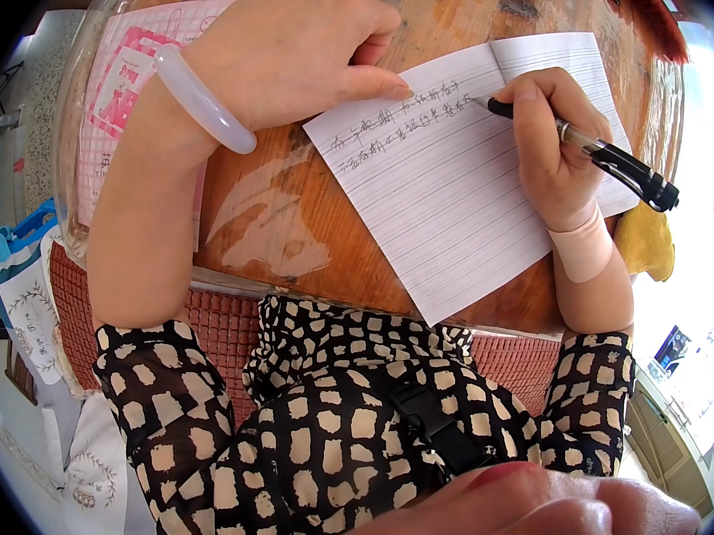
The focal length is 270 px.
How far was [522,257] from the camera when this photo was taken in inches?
8.23

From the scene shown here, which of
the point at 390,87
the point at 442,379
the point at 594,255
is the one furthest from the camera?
the point at 442,379

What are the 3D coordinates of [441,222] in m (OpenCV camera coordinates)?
(0.060, -0.032, 0.188)

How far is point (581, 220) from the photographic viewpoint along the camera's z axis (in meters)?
0.134

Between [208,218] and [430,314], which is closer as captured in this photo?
[208,218]

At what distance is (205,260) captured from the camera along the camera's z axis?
190 mm

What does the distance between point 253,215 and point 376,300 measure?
0.377ft

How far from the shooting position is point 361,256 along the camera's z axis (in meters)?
0.199

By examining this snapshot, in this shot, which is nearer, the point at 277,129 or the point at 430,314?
the point at 277,129

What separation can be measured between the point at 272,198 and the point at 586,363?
31.3cm

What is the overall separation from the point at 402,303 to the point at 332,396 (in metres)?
0.094

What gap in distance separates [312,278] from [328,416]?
104 mm

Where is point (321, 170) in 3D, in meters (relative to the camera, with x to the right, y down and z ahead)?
(-0.023, -0.063, 0.169)

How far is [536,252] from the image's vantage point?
0.207 metres

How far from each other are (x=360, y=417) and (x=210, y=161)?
8.47 inches

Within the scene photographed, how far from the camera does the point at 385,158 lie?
16.4 centimetres

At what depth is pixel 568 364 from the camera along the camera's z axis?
20.4cm

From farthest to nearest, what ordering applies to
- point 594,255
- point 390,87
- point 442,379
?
point 442,379 → point 594,255 → point 390,87

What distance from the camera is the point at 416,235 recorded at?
0.191 m

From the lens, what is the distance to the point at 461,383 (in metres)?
0.217

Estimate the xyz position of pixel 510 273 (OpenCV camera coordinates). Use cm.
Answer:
(13.6, 0.5, 21.6)

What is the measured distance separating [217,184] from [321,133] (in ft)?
0.259

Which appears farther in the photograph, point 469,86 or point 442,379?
point 442,379
